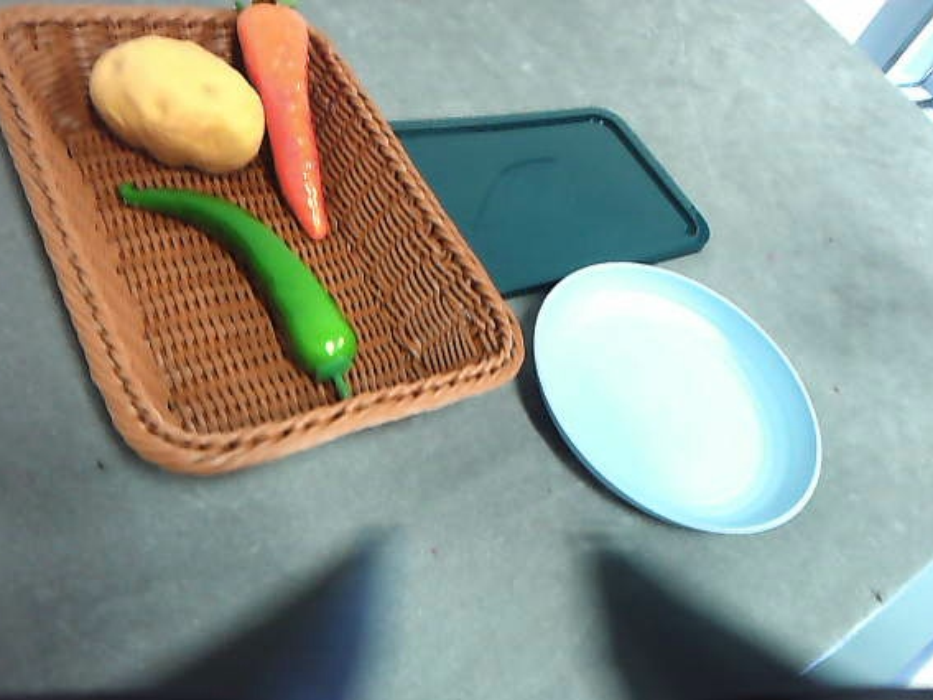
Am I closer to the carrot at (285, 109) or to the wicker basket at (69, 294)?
the wicker basket
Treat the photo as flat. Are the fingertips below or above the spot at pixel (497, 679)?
above
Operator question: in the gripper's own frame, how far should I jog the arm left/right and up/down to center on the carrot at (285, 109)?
left 11.7 cm and up 7.5 cm
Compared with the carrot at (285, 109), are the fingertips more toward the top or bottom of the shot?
bottom
